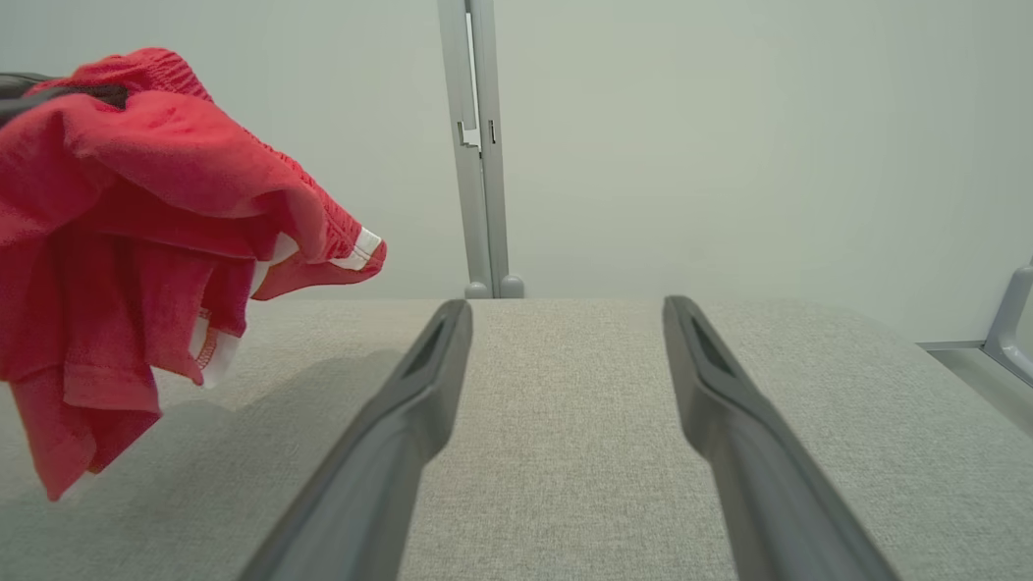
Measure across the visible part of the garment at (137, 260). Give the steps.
Real size ≈ 12.8 cm
Edge pixels: (30, 110), (218, 373)
Size in pixels = √((218 - 30)² + (373 - 110)²) = 323 px
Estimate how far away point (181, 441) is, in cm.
29.7
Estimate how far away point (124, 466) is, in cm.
27.8
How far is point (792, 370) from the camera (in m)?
0.363
